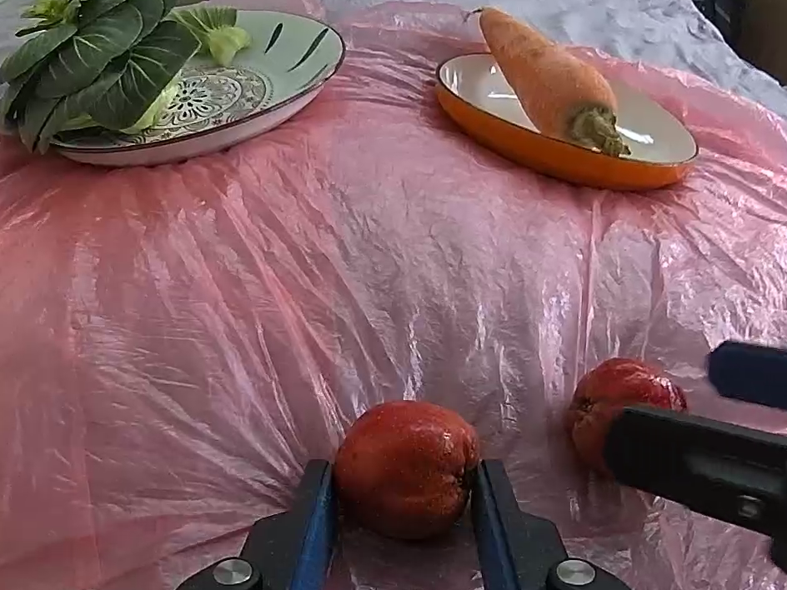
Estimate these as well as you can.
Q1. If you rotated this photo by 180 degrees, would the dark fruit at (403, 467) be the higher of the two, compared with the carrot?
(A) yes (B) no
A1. A

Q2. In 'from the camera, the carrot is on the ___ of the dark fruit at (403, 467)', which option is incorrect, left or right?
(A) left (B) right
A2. A

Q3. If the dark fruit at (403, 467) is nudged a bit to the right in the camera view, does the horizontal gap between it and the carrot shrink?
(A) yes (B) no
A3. A

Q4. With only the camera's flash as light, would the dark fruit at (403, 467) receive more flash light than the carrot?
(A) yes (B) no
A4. A

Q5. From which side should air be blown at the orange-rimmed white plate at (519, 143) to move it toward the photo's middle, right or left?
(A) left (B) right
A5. B

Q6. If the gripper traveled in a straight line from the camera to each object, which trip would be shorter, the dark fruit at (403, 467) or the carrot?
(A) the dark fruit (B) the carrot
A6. A

